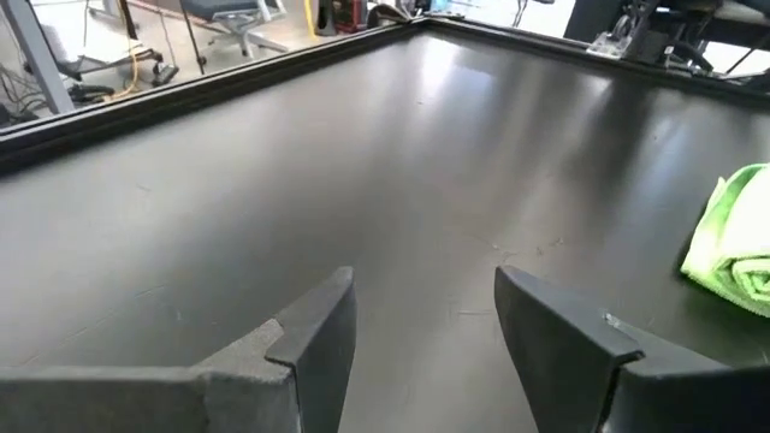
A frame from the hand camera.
Q1. How far past the fingertips, in the pointing direction, is the towel near (x=726, y=265)?
a: 24 cm
b: 48 cm
c: 12 cm
d: 6 cm
A1. c

Q2. How far left/right must the TCP travel to sit in line with the towel near (x=726, y=265)?
a: 20 cm right
b: 20 cm left
A2. a

